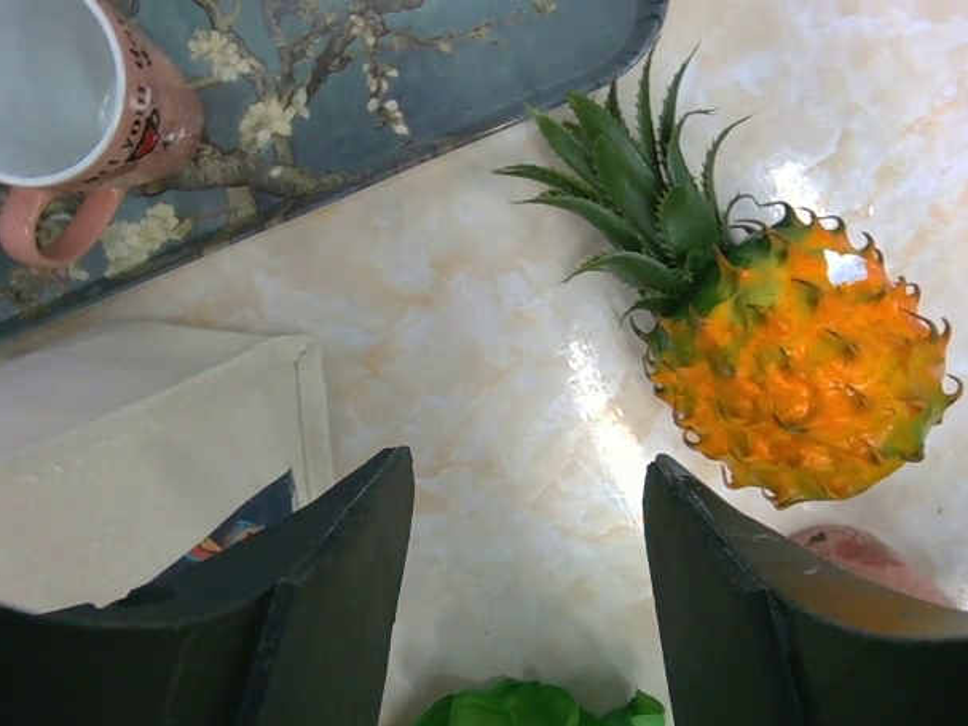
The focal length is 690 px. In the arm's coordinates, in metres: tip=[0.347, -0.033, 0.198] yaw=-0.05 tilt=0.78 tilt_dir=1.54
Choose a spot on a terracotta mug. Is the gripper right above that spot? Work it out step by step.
Terracotta mug: at (61, 110)
Going straight down, the gripper lands at: (527, 388)
Offset right in the picture ≈ -0.155 m
Offset up in the picture ≈ 0.101 m
Picture right, in the arm's axes = (cos(yaw), sin(yaw)) = (cos(-0.05), sin(-0.05)) = (0.999, -0.050)
Picture up, in the arm's axes = (-sin(yaw), cos(yaw)) = (0.050, 0.999)
Move = offset right · picture right + offset up · picture up = -0.155 · (0.999, -0.050) + 0.101 · (0.050, 0.999) = (-0.150, 0.109) m
Target = tip + move = (0.347, -0.033) + (-0.150, 0.109) = (0.197, 0.076) m
Length of the move = √((-0.150)² + 0.109²) = 0.185 m
Lined up (within 0.02 m)? 0.185 ≥ 0.02, so no
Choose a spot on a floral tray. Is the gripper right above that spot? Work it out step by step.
Floral tray: at (348, 86)
Going straight down, the gripper lands at: (527, 388)
Offset right in the picture ≈ -0.080 m
Offset up in the picture ≈ 0.134 m
Picture right, in the arm's axes = (cos(yaw), sin(yaw)) = (cos(-0.05), sin(-0.05)) = (0.999, -0.050)
Picture up, in the arm's axes = (-sin(yaw), cos(yaw)) = (0.050, 0.999)
Move = offset right · picture right + offset up · picture up = -0.080 · (0.999, -0.050) + 0.134 · (0.050, 0.999) = (-0.073, 0.138) m
Target = tip + move = (0.347, -0.033) + (-0.073, 0.138) = (0.274, 0.105) m
Length of the move = √((-0.073)² + 0.138²) = 0.156 m
Lined up (within 0.02 m)? 0.156 ≥ 0.02, so no
